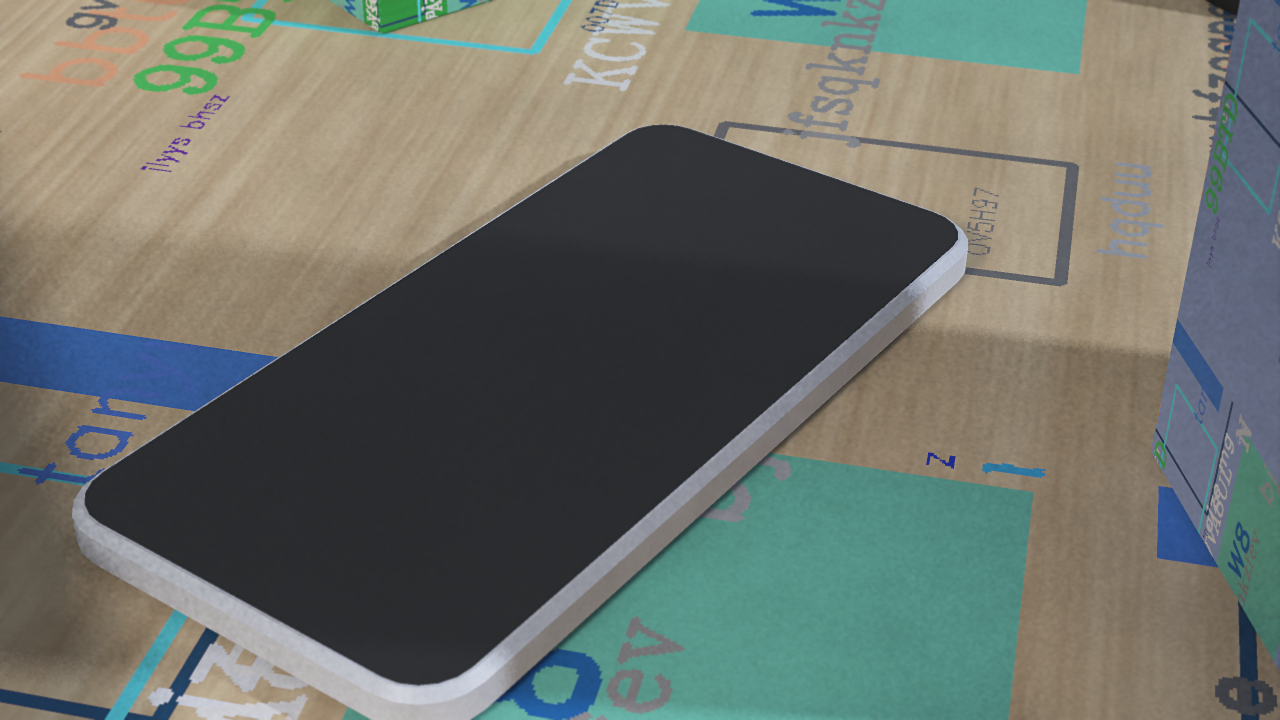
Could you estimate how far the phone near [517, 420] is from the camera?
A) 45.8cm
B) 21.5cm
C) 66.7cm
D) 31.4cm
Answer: D
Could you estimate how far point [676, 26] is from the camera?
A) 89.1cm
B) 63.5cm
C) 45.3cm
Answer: C
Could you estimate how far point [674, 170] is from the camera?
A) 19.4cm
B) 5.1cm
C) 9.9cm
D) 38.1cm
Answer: D
